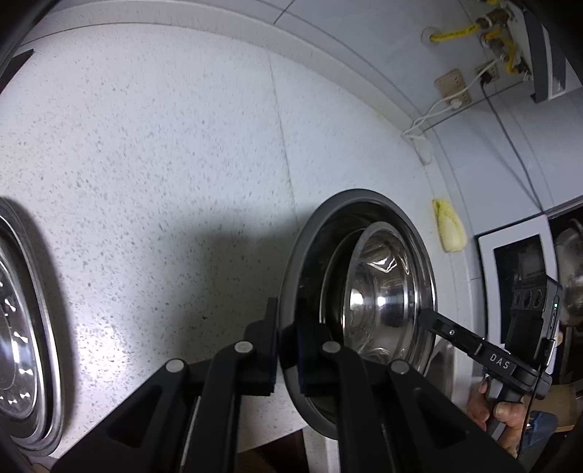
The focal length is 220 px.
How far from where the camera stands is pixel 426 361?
0.137m

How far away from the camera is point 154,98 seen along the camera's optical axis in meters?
0.153

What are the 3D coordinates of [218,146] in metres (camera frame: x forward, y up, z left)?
(0.183, 0.089, 0.064)

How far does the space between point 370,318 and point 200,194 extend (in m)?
0.168

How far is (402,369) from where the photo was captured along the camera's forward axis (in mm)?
60

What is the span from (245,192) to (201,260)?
2.80 inches

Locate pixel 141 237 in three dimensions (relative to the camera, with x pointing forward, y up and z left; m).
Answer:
(0.130, 0.004, 0.102)

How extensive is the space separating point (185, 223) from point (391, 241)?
6.14 inches

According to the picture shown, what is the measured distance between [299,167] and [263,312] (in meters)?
0.156

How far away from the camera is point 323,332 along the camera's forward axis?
8.6 cm

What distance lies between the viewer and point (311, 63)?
1.062 feet

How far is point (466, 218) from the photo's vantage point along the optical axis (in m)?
0.467

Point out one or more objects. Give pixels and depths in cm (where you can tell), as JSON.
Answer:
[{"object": "stainless steel bowl", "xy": [383, 291], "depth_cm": 16.8}, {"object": "grey tiled wall", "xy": [383, 39]}, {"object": "pale yellow cloth", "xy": [450, 229], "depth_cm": 44.2}, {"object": "dark plate", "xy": [291, 291], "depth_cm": 9.6}, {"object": "white speckled stone countertop", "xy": [175, 153], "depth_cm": 15.7}, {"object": "wall socket", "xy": [452, 85]}]

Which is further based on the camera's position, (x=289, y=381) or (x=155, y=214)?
(x=155, y=214)

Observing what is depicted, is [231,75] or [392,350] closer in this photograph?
[392,350]

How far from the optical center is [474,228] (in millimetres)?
446

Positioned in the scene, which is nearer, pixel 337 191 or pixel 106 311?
pixel 106 311

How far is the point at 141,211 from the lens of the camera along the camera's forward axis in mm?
133
